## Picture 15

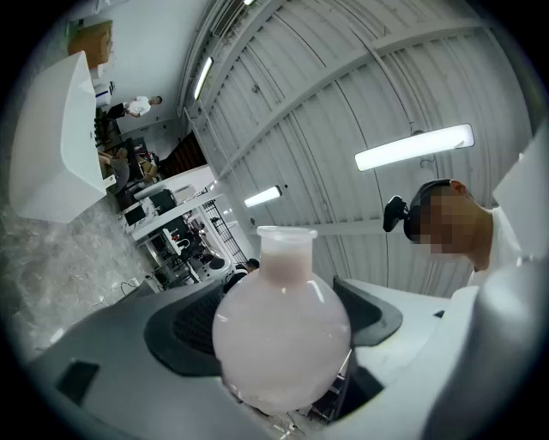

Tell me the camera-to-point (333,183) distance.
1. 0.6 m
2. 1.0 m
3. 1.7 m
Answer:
3
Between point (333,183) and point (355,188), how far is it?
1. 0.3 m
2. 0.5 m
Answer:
1
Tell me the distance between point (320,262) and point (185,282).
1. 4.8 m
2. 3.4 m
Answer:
2
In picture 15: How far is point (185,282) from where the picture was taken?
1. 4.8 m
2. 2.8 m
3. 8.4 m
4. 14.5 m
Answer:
2
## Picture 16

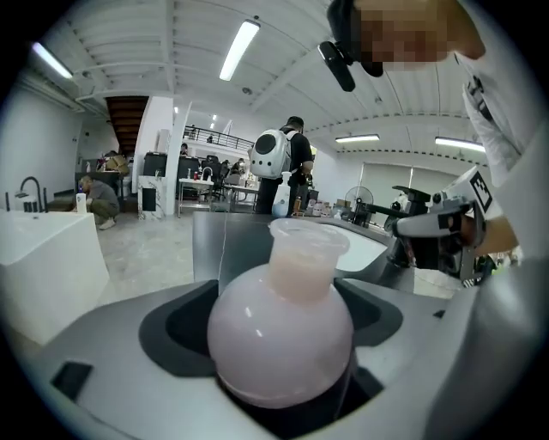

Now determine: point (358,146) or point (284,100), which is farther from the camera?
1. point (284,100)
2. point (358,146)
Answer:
2
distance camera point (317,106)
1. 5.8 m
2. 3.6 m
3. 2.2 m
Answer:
3
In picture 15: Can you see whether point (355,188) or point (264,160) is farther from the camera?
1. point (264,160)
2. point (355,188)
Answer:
1
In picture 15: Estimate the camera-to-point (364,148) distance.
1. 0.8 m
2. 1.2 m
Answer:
2
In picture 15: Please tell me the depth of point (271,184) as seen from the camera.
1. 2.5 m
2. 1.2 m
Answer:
1
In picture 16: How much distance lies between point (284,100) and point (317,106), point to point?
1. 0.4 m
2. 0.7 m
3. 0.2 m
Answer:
2
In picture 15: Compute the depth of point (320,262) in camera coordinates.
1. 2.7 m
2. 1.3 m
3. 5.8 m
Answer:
1
